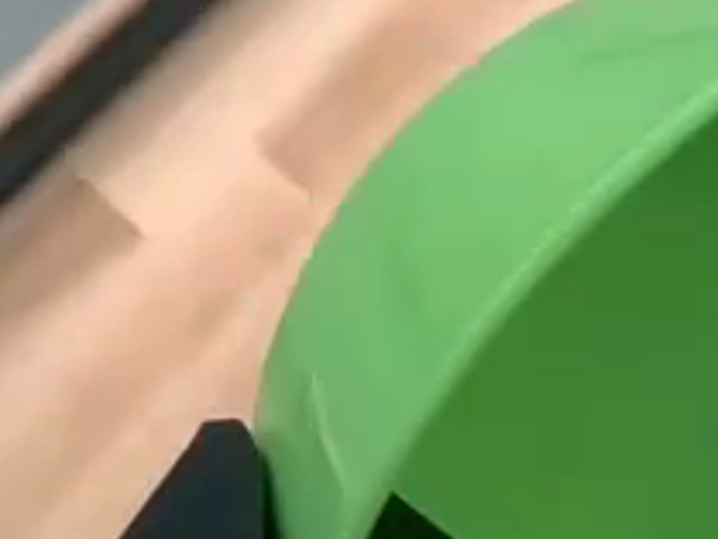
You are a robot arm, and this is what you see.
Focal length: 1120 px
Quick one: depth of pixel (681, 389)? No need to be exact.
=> Its depth is about 15 centimeters.
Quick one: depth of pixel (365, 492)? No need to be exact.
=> Its depth is about 7 centimeters.
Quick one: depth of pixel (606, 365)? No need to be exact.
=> Its depth is about 14 centimeters.
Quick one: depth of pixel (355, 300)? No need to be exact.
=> Its depth is about 10 centimeters.
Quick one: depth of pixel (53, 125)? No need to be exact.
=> Its depth is about 43 centimeters.
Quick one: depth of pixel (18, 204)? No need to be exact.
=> Its depth is about 42 centimeters.
